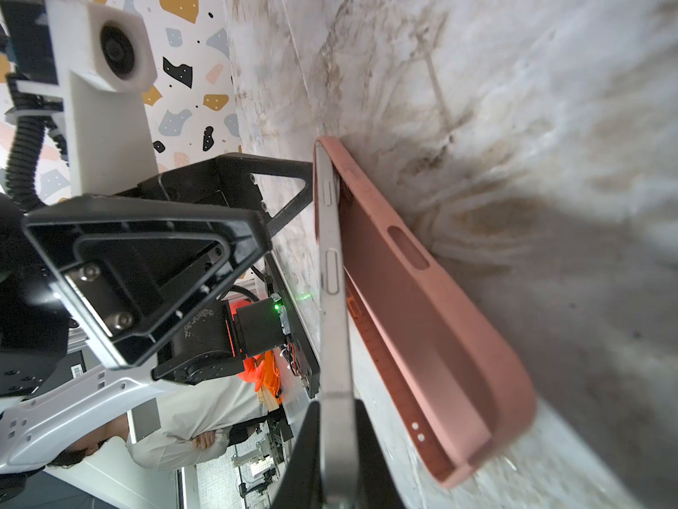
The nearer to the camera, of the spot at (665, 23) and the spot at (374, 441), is the spot at (665, 23).
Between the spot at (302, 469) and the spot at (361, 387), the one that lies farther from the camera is the spot at (361, 387).
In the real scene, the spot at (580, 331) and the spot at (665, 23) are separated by 0.058m, point to point.
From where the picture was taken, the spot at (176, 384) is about 0.322m away.
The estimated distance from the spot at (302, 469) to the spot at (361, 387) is 0.155m.
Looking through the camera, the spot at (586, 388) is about 0.071m away.
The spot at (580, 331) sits 0.069m from the camera.
